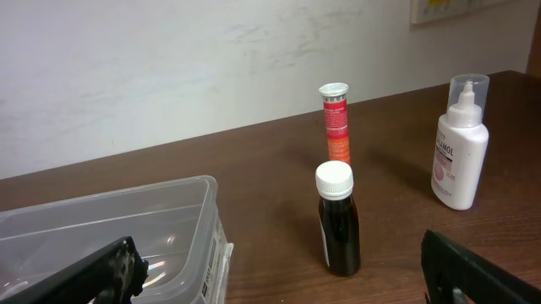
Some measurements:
**Question:** Any idea how far pixel (492, 170) is from pixel (332, 111)?
(a) 214 millimeters (b) 549 millimeters (c) 133 millimeters (d) 343 millimeters
**Answer:** a

**Question:** Checking: how far is pixel (332, 111) from my camera right now?
(a) 330 millimeters (b) 186 millimeters (c) 585 millimeters
**Answer:** a

**Question:** How far away from the viewer does pixel (51, 56) sit?
(a) 538 millimeters (b) 343 millimeters
**Answer:** a

**Question:** Pixel (90, 138) — depth?
(a) 2015 millimeters (b) 1125 millimeters (c) 628 millimeters (d) 3609 millimeters
**Answer:** c

